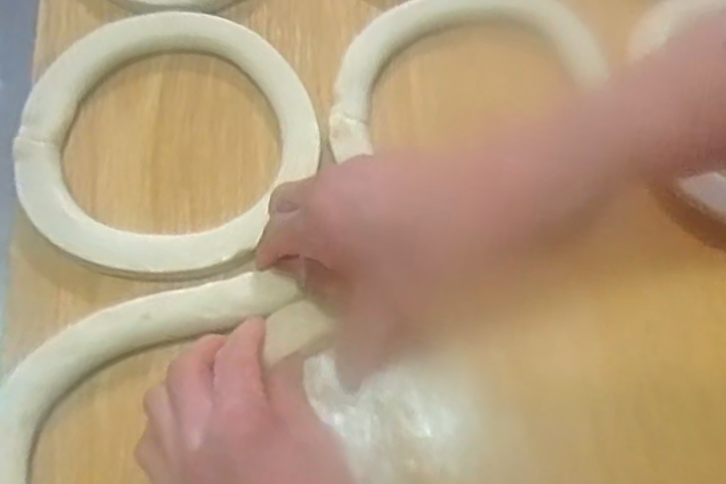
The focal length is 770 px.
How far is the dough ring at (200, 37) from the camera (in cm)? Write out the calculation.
Endpoints: (13, 144), (320, 144)
Actual span ≈ 17.8 cm
Span in pixels = 320 − 13 = 307 px
Distance = focal length × actual span / span in pixels = 770 × 17.8 / 307 = 44.6 cm
